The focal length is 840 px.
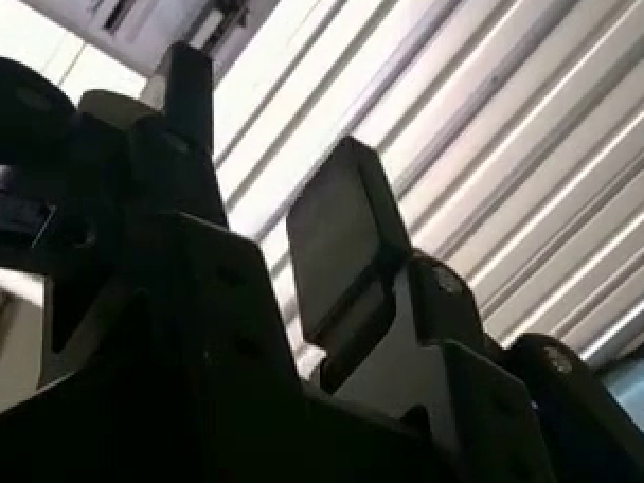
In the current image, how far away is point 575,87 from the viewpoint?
0.36 m

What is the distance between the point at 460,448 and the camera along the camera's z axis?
0.09 metres

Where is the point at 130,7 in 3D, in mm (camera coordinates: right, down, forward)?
(-72, -88, 302)

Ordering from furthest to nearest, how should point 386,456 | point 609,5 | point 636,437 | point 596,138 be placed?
1. point 596,138
2. point 609,5
3. point 636,437
4. point 386,456

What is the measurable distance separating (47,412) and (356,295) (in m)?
0.06

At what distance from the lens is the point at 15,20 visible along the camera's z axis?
0.33m

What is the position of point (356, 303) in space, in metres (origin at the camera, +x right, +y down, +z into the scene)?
(0.005, 0.009, 0.124)

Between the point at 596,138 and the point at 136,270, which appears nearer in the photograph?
the point at 136,270

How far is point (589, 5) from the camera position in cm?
34.5

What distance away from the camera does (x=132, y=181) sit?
10.6 cm

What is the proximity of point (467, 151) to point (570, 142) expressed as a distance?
4.6cm

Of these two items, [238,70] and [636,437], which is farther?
[238,70]

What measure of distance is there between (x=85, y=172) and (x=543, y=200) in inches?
12.68

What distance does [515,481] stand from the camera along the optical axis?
8.5cm

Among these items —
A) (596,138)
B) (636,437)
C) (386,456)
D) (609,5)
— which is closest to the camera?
(386,456)

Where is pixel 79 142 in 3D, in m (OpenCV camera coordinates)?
(-0.031, -0.013, 0.106)

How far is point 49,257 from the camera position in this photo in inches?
3.99

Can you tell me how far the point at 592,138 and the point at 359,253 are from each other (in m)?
0.28

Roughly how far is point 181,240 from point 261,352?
1.7 cm

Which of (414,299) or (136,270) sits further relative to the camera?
(414,299)

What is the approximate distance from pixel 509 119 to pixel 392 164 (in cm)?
5.4

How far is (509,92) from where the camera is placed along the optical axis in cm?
36.4

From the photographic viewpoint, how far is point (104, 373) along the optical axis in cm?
8.0
